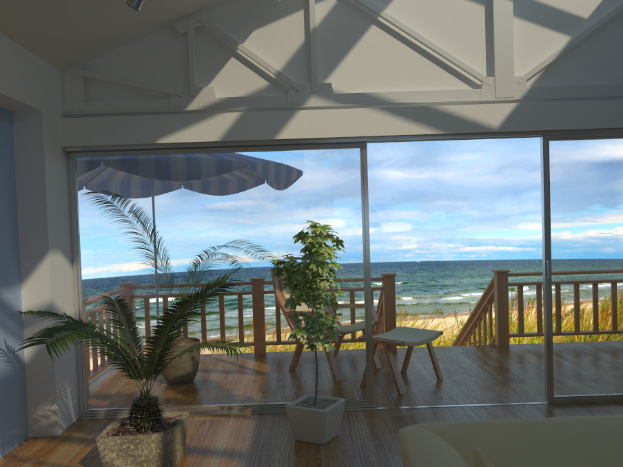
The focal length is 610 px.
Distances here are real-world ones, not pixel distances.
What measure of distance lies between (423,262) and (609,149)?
6.70 metres

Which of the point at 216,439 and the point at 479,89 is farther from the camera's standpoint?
the point at 479,89

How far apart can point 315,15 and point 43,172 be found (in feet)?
7.25

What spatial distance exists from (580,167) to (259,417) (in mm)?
2961

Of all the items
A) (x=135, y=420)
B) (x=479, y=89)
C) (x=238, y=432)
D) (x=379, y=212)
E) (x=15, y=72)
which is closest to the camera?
(x=135, y=420)

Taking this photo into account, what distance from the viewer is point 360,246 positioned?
4.54 metres

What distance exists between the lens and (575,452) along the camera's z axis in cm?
208

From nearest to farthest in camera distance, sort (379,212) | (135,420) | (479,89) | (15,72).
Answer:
(135,420) < (15,72) < (479,89) < (379,212)

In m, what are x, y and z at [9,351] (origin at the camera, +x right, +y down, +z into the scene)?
(-1.94, 0.76, 3.89)

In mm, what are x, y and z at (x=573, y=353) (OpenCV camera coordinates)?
(1934, 883, 4512)

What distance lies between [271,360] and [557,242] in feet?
7.49

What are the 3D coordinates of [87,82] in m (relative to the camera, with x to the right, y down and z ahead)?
(-1.64, -1.11, 4.47)

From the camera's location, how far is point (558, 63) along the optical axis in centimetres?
450

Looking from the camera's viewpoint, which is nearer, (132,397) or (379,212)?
(132,397)

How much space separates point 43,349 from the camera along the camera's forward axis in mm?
4103

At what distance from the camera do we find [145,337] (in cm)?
453

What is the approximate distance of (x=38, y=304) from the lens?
4.10 meters

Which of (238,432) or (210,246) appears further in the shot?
(210,246)

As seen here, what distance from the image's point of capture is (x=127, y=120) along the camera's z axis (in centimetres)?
438

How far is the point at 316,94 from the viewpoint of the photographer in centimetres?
444

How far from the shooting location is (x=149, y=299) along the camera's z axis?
4528 mm

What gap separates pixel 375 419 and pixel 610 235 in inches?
85.7

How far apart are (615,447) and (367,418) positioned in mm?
2368
